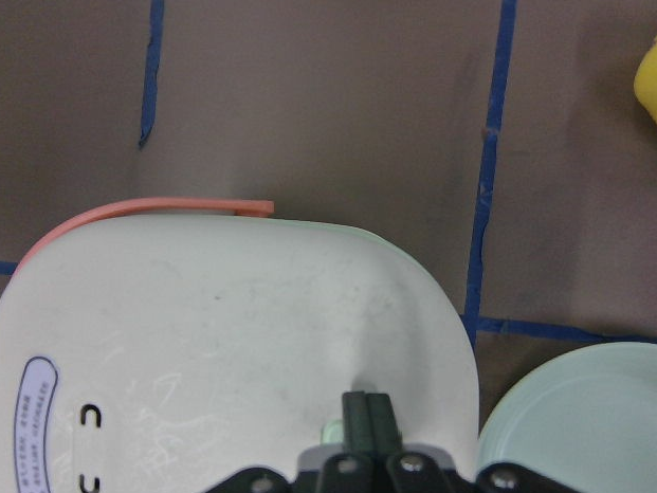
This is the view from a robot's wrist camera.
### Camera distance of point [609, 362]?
About 32.0 centimetres.

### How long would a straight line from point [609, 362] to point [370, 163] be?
About 20.7 centimetres.

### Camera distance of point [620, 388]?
About 32.9 centimetres.

